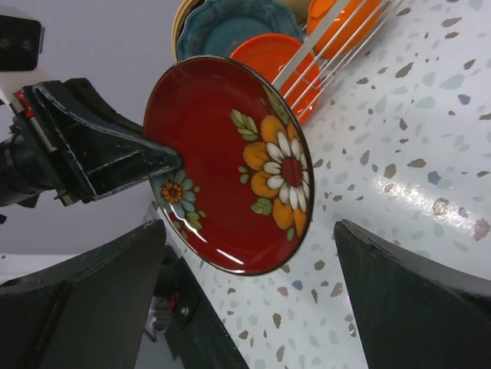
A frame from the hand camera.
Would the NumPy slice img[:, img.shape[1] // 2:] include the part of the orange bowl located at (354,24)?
yes
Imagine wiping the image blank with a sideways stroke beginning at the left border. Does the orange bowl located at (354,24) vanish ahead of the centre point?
no
